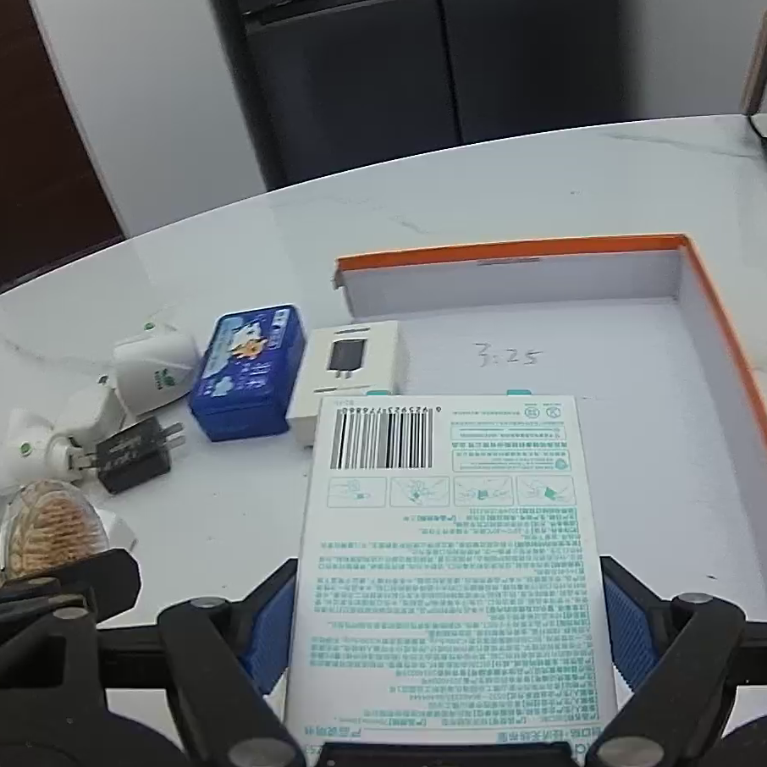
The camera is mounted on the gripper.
Q: What distance is the barcode at (368, 435) from the camera at? Report lengths in centimetres. Digits only.
A: 14.7
Q: The barcode at (368, 435): how long? Report lengths in centimetres. Digits only.
A: 2.3
